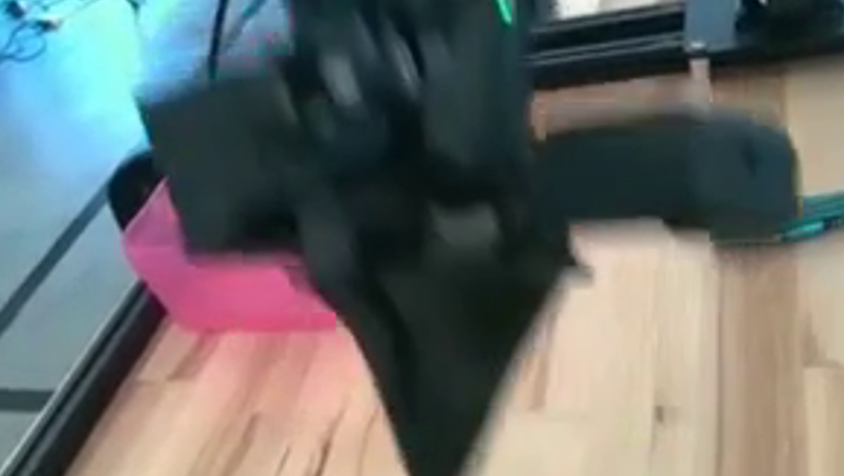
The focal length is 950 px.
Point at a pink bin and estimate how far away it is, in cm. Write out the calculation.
Position in the image: (229, 293)
Edges: (129, 229), (294, 328)
Size in pixels = √((294 - 129)² + (328 - 229)²) = 192 px
Real size ≈ 11.6 cm
Depth = focal length × real size / size in pixels = 950 × 11.6 / 192 = 57.4 cm
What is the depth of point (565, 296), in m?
0.50
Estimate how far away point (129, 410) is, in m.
0.54
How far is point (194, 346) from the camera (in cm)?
56.8
